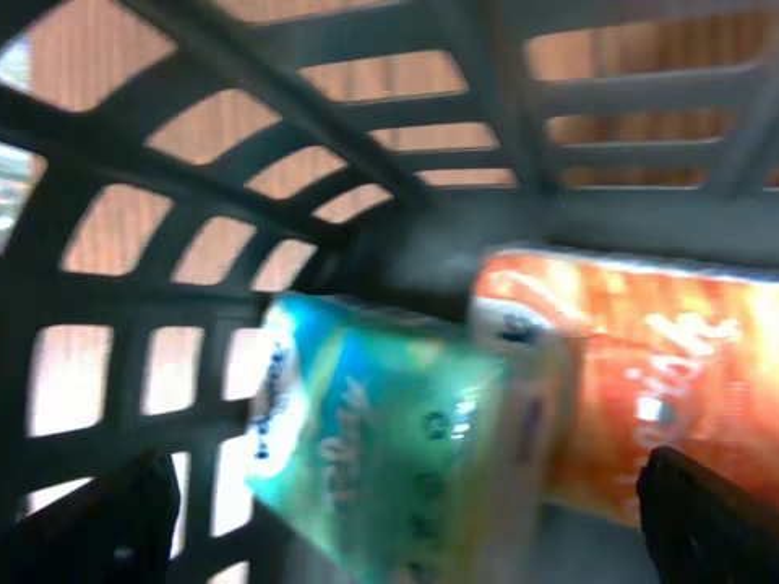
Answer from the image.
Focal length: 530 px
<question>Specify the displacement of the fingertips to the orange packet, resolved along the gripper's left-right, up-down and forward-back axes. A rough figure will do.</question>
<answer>right by 6cm, up by 2cm, forward by 0cm</answer>
